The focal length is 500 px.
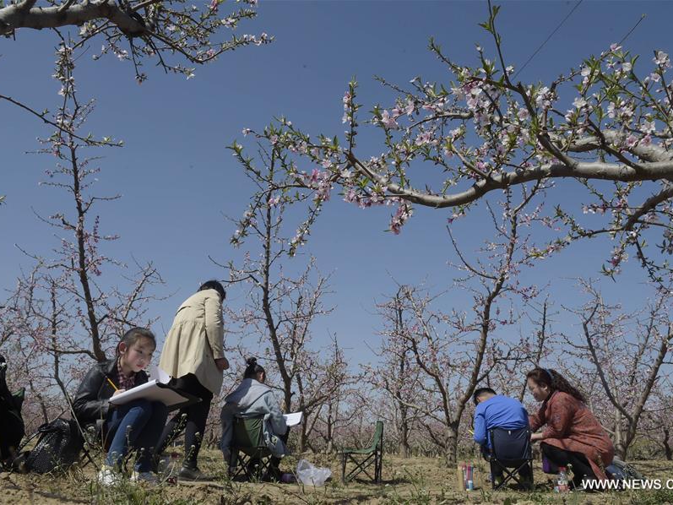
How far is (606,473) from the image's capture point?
4.75 metres

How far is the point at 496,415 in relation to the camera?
4.85 metres

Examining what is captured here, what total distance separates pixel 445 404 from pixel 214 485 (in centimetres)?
527

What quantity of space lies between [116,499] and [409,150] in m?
2.93

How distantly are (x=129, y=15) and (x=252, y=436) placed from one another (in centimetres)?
360

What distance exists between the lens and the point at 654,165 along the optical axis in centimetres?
317

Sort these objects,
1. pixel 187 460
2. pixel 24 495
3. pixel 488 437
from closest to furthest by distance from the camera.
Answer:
pixel 24 495
pixel 187 460
pixel 488 437

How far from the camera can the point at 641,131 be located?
147 inches

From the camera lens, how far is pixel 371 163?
13.2ft

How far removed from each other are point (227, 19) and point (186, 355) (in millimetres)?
3151

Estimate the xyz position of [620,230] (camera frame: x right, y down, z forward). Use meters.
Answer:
(2.52, -0.20, 4.48)

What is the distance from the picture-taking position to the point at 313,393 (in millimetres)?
11464

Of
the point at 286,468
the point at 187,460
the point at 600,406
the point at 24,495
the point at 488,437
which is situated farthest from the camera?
the point at 600,406

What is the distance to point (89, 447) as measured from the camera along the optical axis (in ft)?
11.0

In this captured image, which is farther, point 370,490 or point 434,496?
point 370,490

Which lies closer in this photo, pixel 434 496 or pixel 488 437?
pixel 434 496

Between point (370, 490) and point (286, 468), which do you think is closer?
point (370, 490)

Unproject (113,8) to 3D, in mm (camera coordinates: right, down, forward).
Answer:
(-1625, -1775, 3650)

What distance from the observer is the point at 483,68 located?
3098 millimetres

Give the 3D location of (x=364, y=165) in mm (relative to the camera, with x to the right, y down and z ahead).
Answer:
(203, -633, 3678)

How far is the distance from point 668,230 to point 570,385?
2.01m

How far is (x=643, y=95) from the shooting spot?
11.8 ft

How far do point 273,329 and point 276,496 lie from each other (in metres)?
4.02
